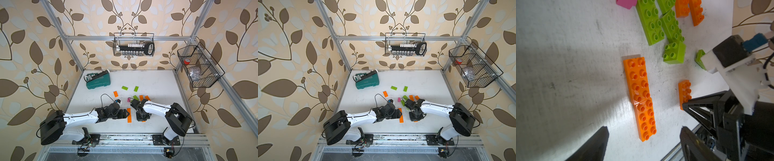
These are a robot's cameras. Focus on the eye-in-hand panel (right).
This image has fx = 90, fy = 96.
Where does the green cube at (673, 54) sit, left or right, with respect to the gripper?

Pretty sure it's right.

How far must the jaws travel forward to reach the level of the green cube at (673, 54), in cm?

9.3 cm ahead.

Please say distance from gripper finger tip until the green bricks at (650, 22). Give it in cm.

That's about 13.7 cm.

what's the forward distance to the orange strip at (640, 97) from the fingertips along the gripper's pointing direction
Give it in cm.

Roughly 4.6 cm ahead of the tips.

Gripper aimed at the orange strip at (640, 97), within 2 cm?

yes

